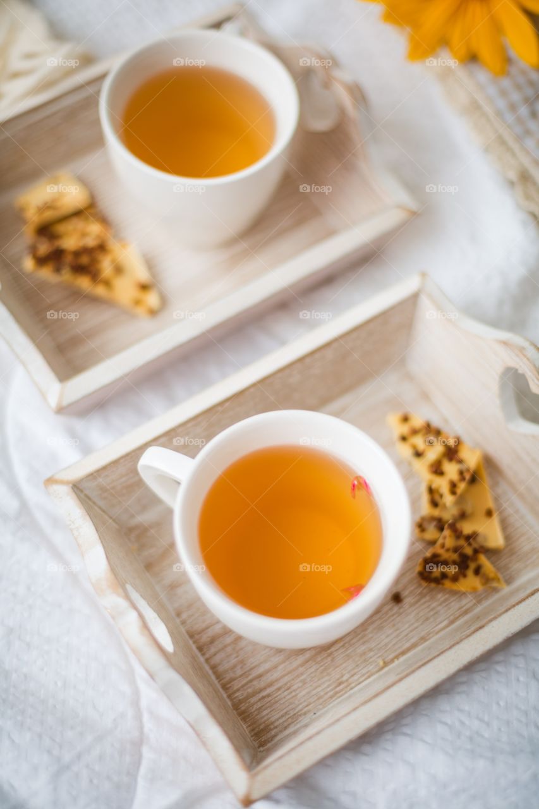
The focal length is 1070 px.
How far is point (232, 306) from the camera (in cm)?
51.7
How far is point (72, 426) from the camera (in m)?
0.55
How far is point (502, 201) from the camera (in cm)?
59.0
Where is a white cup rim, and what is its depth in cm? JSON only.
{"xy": [325, 617], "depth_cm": 40.3}
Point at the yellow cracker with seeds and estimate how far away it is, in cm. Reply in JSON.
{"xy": [93, 262], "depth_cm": 55.2}
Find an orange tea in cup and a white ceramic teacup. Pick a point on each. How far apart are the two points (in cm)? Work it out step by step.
Orange tea in cup: pixel (290, 532), depth ≈ 47.2 cm
White ceramic teacup: pixel (248, 439), depth ≈ 44.4 cm
Offset in the image plane ≈ 4.6 cm
Depth offset = 47.2 − 44.4 = 2.8 cm
Straight-line distance = √(offset in the image plane² + depth offset²) = √(4.6² + 2.8²) = 5.4 cm
